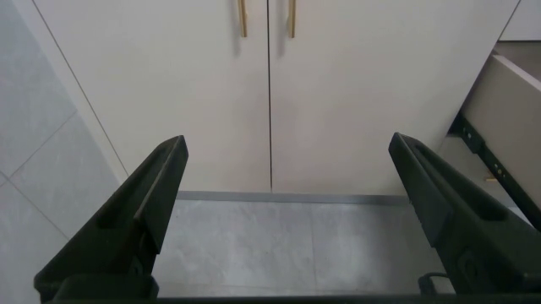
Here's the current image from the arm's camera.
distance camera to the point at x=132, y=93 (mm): 525
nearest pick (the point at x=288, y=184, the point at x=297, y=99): point at x=297, y=99
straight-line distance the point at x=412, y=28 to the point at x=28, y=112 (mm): 640
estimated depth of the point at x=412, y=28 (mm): 422
